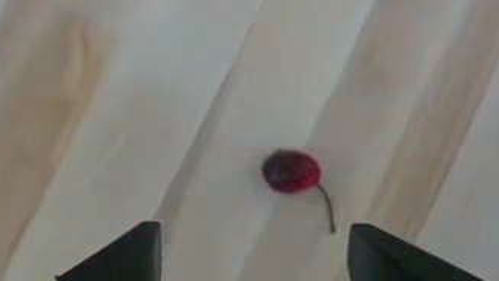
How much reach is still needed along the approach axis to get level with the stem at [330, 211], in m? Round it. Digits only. 0.11
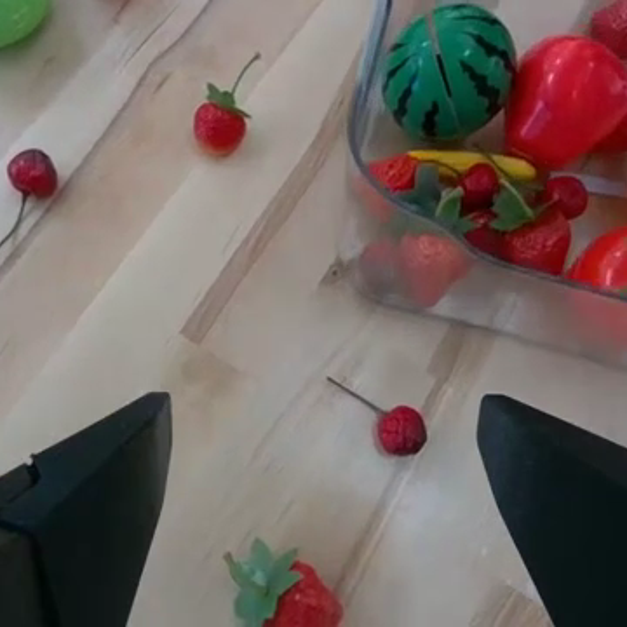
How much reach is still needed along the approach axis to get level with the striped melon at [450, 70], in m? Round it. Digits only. 0.18
